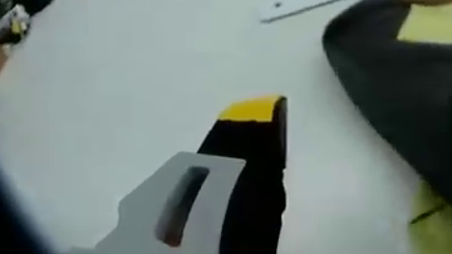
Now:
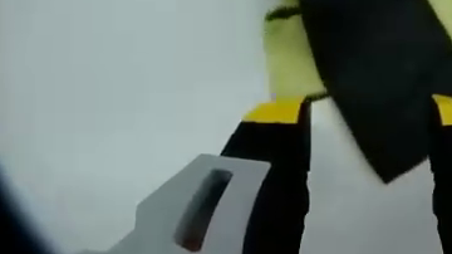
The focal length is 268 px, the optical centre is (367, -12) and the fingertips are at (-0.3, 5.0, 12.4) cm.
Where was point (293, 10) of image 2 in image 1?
[435, 209]
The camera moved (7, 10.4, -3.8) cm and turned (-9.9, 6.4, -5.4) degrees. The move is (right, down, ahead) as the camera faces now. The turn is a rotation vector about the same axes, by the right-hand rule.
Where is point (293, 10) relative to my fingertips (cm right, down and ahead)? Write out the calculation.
Same point in image 1: (435, 209)
Lens distortion: too large to triangulate
Depth: about 18.7 cm
Right of the camera: about -5.4 cm
Down from the camera: about 1.6 cm
From the fingertips = (right, down, depth) - fingertips = (-5.4, 1.6, 18.7) - (-0.3, 5.0, 12.4) = (-5.1, -3.4, 6.3) cm
Between the fingers? no
